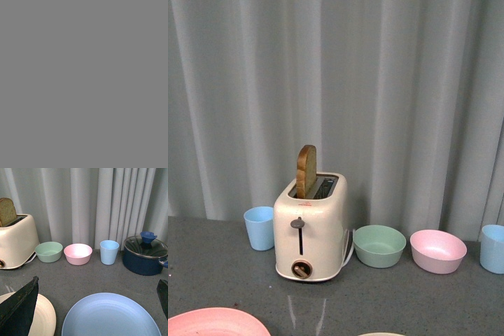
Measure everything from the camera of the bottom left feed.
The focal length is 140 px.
> How long is a straight line from the fingertips to the cream plate at pixel [47, 316] in mm? A rough figure will do. Just the number.
319
> How long is a straight line from the fingertips to the dark blue lidded pot at pixel [146, 258] in mm? A rough figure will do. Just the number.
442
> How long is a straight line from the fingertips to the light blue plate at pixel [111, 316] in mm? A rough figure will do. Just the number.
327
